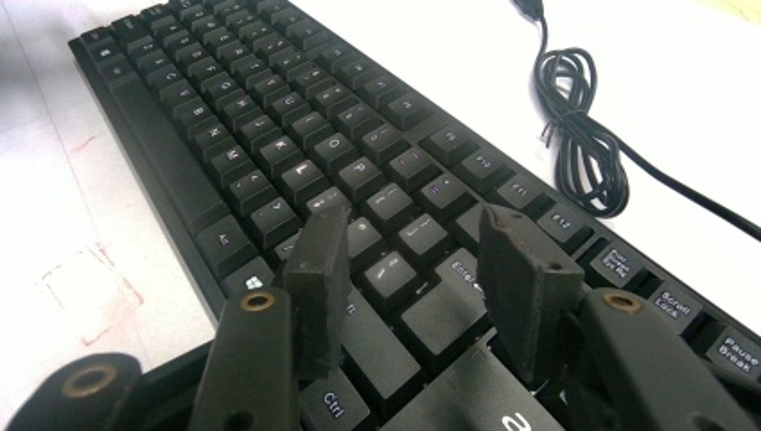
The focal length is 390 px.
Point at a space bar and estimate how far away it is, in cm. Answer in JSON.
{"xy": [194, 196], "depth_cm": 15.8}
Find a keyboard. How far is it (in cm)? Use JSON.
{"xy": [270, 128], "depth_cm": 17.6}
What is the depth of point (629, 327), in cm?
6.1
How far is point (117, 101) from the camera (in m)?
0.198
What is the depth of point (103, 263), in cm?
16.2
